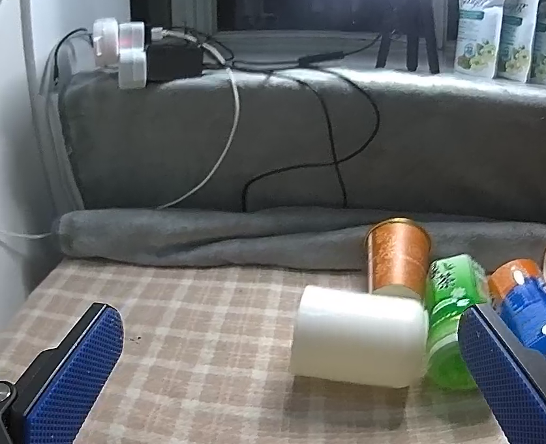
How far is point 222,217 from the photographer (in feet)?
1.486

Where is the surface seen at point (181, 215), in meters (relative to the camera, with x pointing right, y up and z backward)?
(-0.105, 0.006, -0.452)

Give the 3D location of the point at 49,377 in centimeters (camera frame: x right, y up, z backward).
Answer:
(-5.0, -3.6, -7.6)

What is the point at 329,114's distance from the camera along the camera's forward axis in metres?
0.411

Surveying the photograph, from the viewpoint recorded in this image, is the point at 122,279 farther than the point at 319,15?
No

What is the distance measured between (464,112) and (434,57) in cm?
11.1

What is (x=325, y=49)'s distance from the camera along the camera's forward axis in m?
1.107

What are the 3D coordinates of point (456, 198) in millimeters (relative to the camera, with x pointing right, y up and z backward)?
(217, 25, -441)

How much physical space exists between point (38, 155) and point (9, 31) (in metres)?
0.173

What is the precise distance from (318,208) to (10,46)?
432 mm

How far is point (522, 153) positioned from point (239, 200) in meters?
0.345

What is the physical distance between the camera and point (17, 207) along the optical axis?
44.3 cm

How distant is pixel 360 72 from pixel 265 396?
343mm

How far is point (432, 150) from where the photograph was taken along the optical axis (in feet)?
1.368

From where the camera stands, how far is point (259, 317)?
0.382 m

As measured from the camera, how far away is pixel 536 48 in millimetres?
506

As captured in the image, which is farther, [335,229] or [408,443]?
[335,229]

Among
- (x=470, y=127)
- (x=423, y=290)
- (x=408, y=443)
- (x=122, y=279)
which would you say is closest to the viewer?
(x=408, y=443)

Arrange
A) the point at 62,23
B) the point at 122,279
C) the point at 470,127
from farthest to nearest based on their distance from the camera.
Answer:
the point at 62,23
the point at 122,279
the point at 470,127

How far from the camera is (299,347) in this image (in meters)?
0.282

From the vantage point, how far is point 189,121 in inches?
17.11

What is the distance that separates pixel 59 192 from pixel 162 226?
0.607 ft

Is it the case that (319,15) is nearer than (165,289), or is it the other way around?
(165,289)
